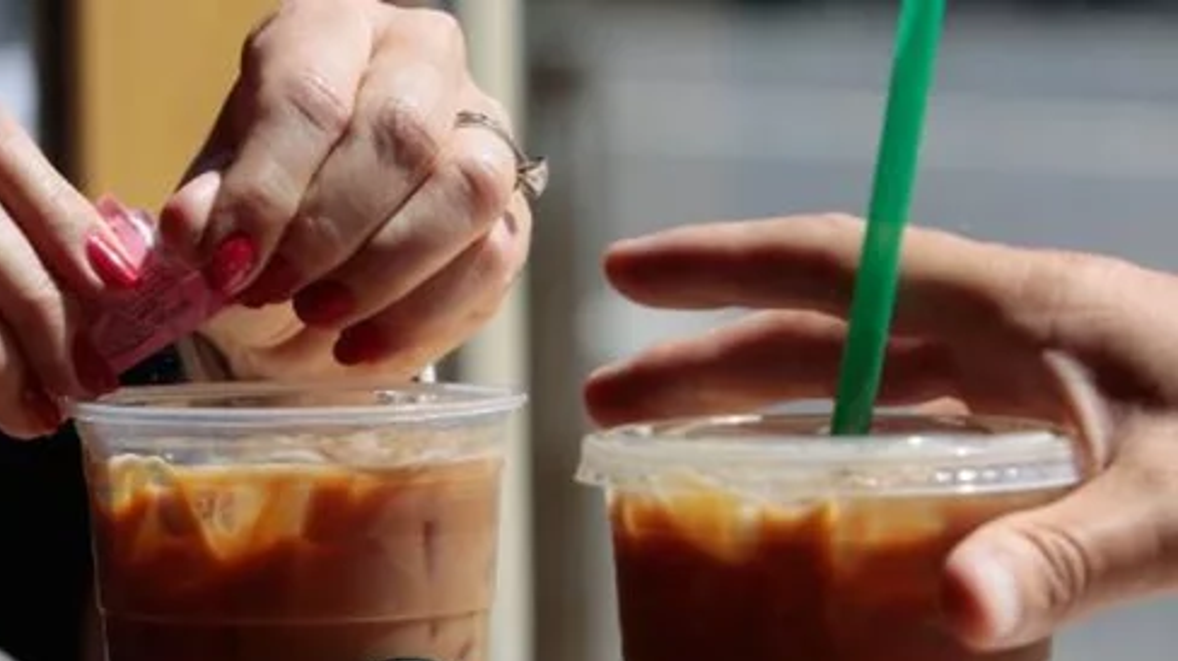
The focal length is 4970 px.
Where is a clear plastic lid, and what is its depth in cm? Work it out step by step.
Pixel: (831, 459)
Edge pixels: (585, 454), (1077, 459)
Apparent size = √((1077 - 585)² + (459 - 454)²) = 492 px
Real size ≈ 10.0 cm
Distance from the camera = focal length · real size / apparent size = 4970 · 10.0 / 492 = 101.0 cm
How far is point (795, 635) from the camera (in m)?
1.011
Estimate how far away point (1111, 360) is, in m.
1.080
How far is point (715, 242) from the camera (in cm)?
115.2
